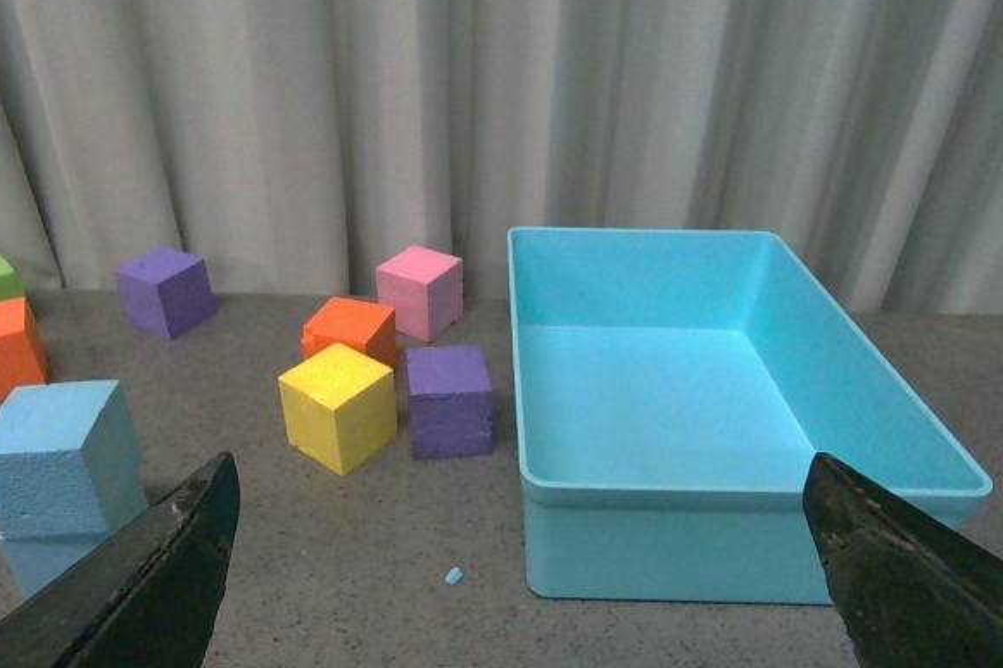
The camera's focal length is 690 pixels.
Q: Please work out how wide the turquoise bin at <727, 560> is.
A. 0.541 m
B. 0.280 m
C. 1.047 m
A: B
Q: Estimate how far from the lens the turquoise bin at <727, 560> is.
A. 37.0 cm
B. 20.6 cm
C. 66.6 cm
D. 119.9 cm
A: A
